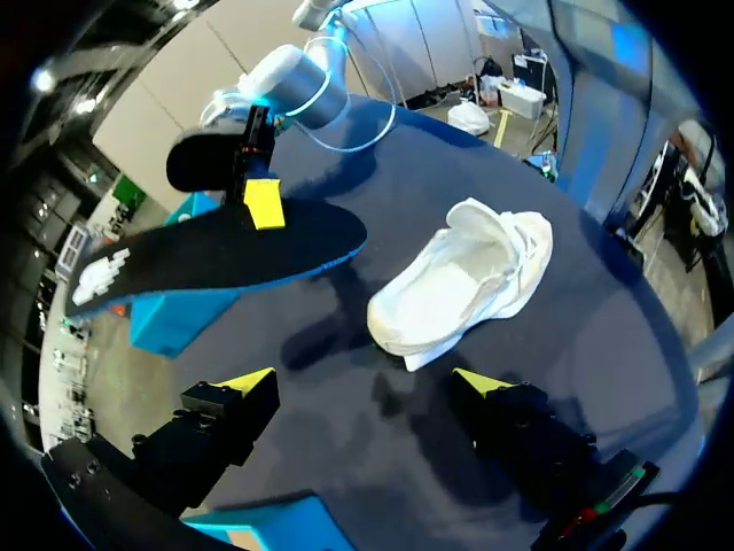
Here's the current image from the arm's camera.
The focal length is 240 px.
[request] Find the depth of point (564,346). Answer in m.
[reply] 0.235m
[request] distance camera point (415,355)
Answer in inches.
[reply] 11.2in
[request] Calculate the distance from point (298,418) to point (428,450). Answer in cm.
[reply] 19.3cm
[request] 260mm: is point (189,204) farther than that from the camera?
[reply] Yes
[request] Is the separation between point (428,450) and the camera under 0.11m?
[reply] No
